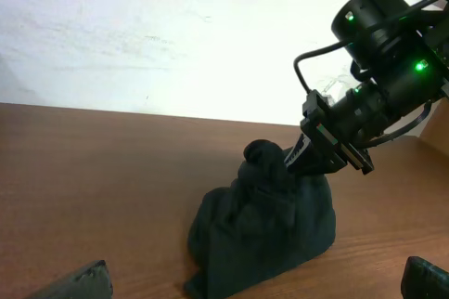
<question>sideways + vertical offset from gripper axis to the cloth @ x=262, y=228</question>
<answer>Go 5 mm right and 139 mm down.</answer>
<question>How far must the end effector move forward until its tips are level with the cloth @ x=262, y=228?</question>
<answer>It's 205 mm.</answer>
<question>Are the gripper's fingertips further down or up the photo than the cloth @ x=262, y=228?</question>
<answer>The gripper's fingertips are further down in the photo.</answer>
